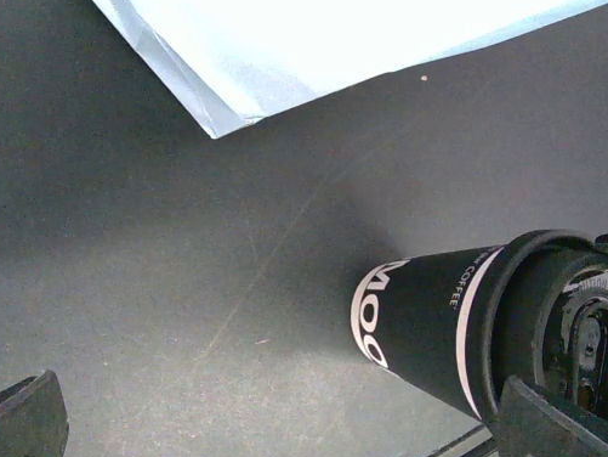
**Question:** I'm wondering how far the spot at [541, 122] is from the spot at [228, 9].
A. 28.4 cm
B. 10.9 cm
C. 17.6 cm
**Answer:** A

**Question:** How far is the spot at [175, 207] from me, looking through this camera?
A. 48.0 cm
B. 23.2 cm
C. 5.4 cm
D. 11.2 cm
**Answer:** B

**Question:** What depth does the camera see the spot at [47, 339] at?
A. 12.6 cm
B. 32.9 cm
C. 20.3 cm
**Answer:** C

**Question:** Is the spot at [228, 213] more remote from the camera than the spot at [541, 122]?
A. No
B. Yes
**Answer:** A

